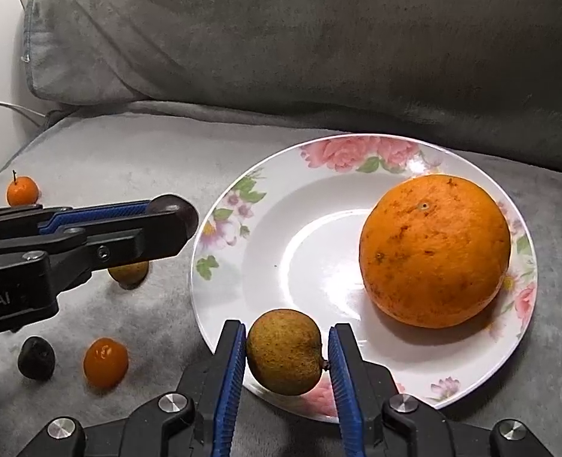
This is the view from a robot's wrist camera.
- Depth to the small stemmed orange at 23,189, please. Measure in inches. A rough figure will do.
- 12 inches
- I'm trying to figure out if the brown longan at 285,352 or the dark plum at 36,358 is closer to the camera. Which?
- the brown longan
- Let me check the distance from the white floral plate at 311,255 to the brown longan at 285,352. Measure in inches. A rough figure will do.
- 4 inches
- Which has the larger depth value, the kumquat at 106,360 or the big orange at 435,250?
- the kumquat
- How far does the white floral plate at 311,255 lie from the point of view of this shot, in inches? A rough figure will do.
- 8 inches
- Camera distance of pixel 37,417, in inches? A rough figure will do.
- 6 inches
